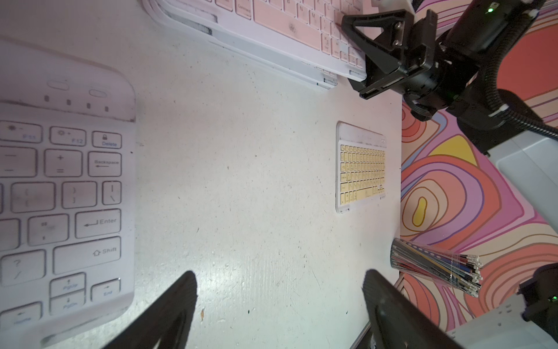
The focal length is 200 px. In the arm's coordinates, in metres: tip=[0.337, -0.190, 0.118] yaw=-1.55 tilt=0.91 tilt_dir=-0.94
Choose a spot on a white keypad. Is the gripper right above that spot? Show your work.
White keypad: at (62, 161)
Spot straight below the gripper: (192, 236)
Error right in the picture ≈ -0.074 m
Error up in the picture ≈ 0.057 m
Picture right, in the arm's axes = (cos(yaw), sin(yaw)) = (cos(-1.55), sin(-1.55)) = (0.021, -1.000)
Picture up, in the arm's axes = (-sin(yaw), cos(yaw)) = (1.000, 0.021)
Move = error right × picture right + error up × picture up = -0.074 × (0.021, -1.000) + 0.057 × (1.000, 0.021) = (0.055, 0.075) m
New position = tip + move = (0.337, -0.190) + (0.055, 0.075) = (0.392, -0.115) m
Distance to move = √(0.055² + 0.075²) = 0.093 m
Lined up (within 0.02 m)? 0.093 ≥ 0.02, so no
